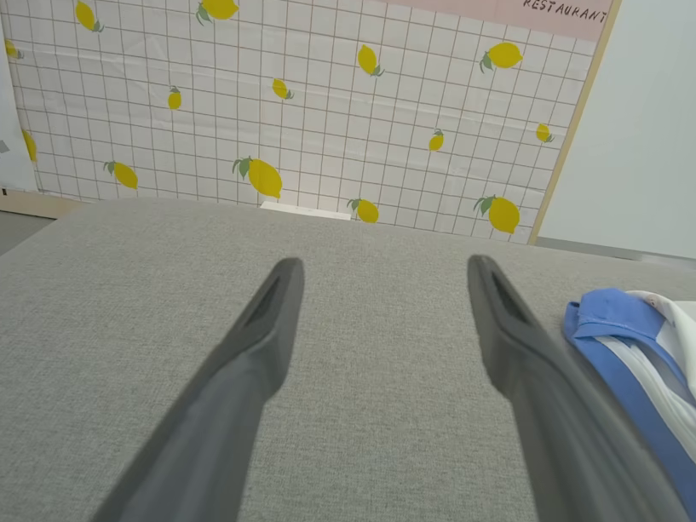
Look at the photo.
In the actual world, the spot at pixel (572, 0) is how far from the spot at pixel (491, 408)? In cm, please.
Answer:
85.9 centimeters
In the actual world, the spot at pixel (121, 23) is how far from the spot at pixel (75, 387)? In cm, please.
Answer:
86.1 centimeters
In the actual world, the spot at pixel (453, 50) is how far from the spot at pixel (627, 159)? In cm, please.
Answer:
62.9 centimeters
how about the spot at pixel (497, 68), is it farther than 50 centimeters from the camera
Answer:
yes
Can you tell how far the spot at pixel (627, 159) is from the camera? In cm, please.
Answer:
108.5 centimeters
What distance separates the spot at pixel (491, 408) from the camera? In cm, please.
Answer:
26.7 centimeters
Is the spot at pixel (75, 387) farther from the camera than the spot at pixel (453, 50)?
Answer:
no
